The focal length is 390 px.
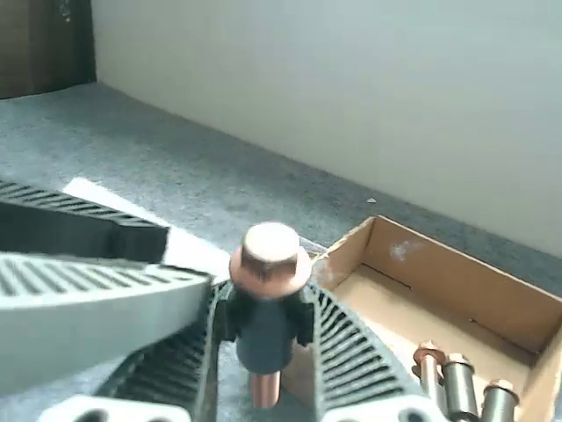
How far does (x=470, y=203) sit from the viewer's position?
0.448 m

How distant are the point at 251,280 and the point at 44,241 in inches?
2.23

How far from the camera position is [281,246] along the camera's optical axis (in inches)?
3.86

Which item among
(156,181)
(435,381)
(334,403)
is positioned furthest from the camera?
(156,181)

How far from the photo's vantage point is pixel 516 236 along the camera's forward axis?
0.436 metres

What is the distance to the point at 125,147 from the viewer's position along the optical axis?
51.8cm

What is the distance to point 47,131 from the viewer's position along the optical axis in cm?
52.8

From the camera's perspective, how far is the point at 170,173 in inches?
18.59

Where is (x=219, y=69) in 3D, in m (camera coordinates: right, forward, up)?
(-0.101, 0.562, 0.200)

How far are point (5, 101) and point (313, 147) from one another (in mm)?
480

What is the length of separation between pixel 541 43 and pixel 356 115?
19.5cm

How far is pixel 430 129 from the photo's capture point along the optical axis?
439 millimetres

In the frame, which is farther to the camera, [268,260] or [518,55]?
[518,55]

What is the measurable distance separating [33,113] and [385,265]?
0.544 metres

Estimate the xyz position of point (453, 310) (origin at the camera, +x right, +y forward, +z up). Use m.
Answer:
(0.132, 0.323, -0.081)

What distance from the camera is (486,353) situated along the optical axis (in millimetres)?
290

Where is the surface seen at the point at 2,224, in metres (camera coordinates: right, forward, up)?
(-0.071, 0.098, -0.003)

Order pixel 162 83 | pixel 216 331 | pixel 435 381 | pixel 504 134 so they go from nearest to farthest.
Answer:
pixel 216 331
pixel 435 381
pixel 504 134
pixel 162 83

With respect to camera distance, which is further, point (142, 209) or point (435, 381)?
point (142, 209)

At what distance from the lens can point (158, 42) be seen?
606 mm

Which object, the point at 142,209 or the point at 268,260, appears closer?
the point at 268,260

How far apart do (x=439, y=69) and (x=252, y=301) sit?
1.278 ft

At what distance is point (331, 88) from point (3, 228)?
430mm
